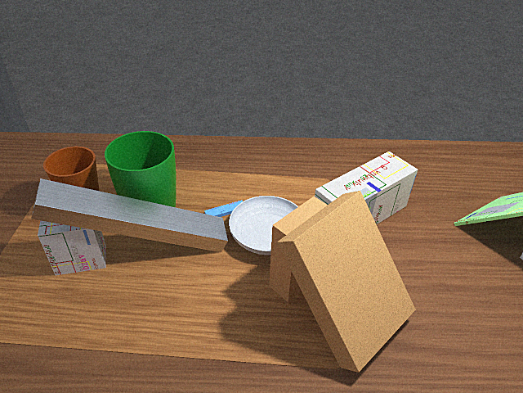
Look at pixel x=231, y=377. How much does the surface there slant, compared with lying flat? 0 degrees
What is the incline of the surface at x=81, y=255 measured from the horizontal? 90 degrees
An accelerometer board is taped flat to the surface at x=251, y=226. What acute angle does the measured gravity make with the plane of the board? 90 degrees
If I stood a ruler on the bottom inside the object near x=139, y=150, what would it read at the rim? 0.110 m
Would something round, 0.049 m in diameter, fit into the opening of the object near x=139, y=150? yep
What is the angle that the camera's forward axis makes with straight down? 48 degrees
